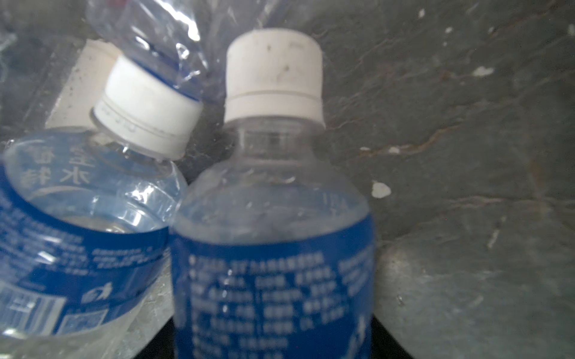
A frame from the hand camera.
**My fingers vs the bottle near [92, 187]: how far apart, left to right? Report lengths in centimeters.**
left 5.8

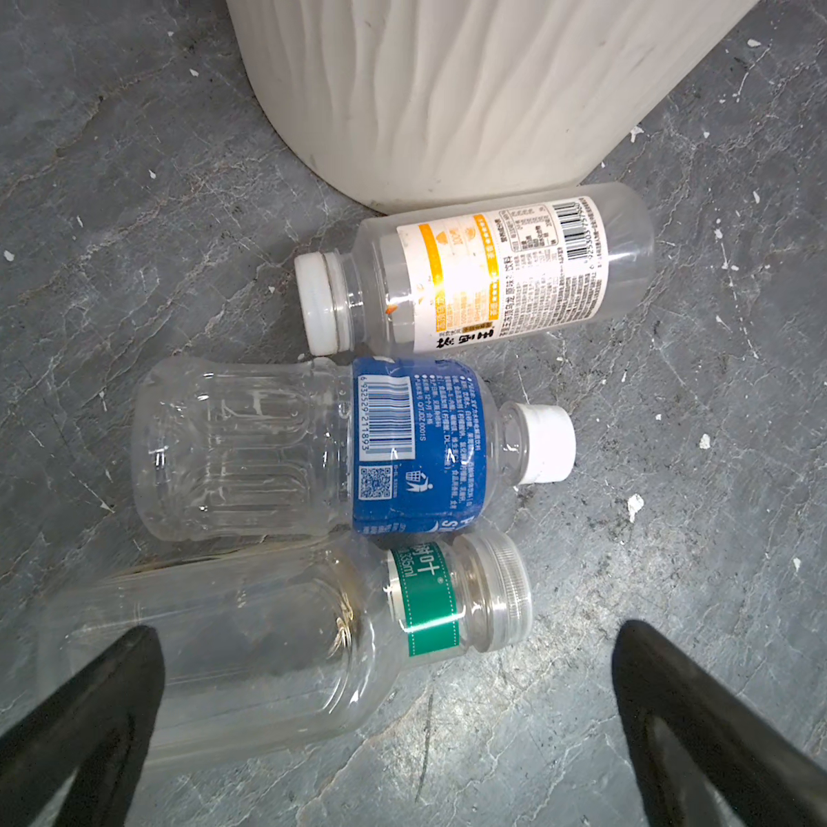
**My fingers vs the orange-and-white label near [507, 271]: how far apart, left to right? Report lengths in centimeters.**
right 4.8

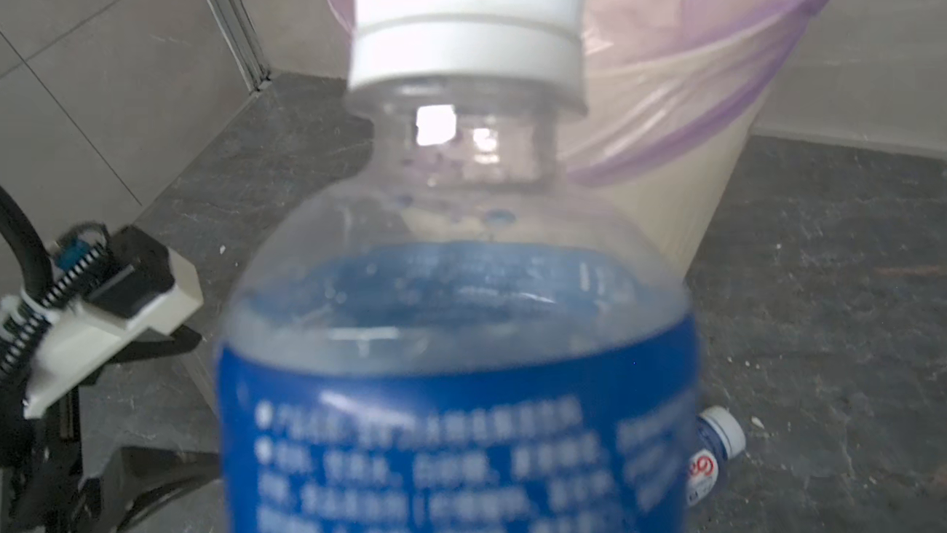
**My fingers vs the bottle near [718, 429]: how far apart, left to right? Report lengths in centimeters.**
right 17.9

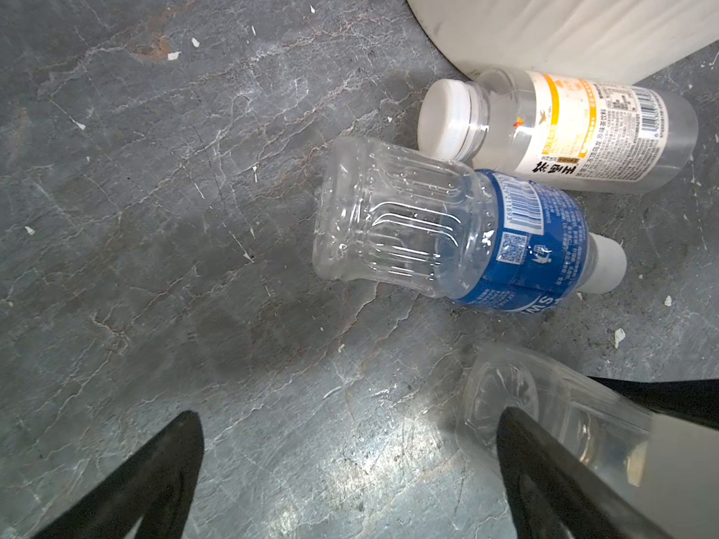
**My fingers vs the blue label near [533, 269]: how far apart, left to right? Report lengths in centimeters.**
right 8.0

